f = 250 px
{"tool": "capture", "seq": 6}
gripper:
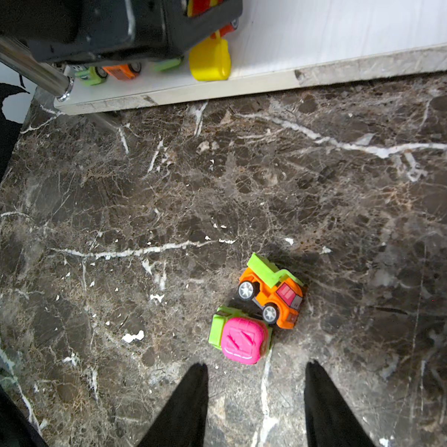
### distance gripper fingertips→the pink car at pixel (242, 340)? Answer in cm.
7.0 centimeters

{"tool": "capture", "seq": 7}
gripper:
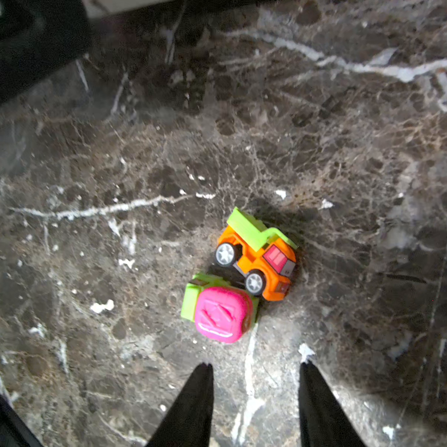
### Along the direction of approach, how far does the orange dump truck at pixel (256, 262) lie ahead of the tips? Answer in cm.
4.9 centimeters

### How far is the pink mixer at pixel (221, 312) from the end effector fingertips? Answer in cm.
4.1 centimeters

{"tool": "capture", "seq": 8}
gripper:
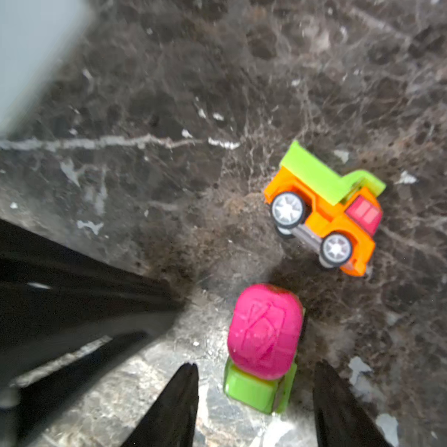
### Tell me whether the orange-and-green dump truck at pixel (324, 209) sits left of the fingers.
no

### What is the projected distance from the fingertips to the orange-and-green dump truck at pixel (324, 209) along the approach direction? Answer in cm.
2.3 centimeters

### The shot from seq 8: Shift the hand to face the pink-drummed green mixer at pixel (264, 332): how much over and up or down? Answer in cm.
right: 0.4 centimeters / up: 2.0 centimeters

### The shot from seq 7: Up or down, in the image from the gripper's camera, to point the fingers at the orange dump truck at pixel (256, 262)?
up

